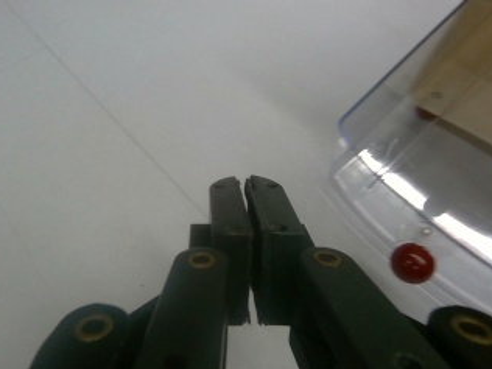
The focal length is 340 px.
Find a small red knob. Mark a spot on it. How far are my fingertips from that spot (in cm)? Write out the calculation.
Where the fingertips would meet: pixel (239, 206), depth ≈ 11.2 cm
Small red knob: pixel (413, 262), depth ≈ 14.0 cm
Ahead = object depth - fingertip depth = 14.0 - 11.2 = 2.8 cm
Right of the fingertips ≈ 7.5 cm
Down from the fingertips ≈ 2.5 cm
Straight-line distance = √(ahead² + right² + down²) = √(2.8² + 7.5² + 2.5²) = 8.4 cm
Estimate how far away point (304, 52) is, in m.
0.259
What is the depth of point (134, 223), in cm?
19.8
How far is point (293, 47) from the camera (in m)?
0.262
